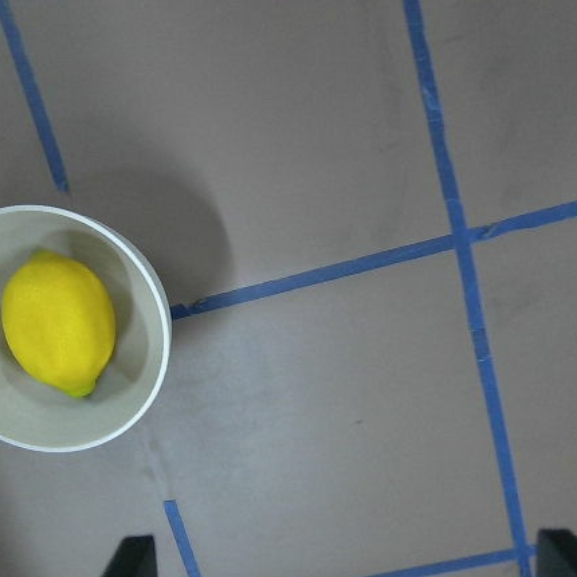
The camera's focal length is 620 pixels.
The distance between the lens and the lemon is 37.4 cm.
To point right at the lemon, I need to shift 15.6 cm to the left and 4.4 cm up.
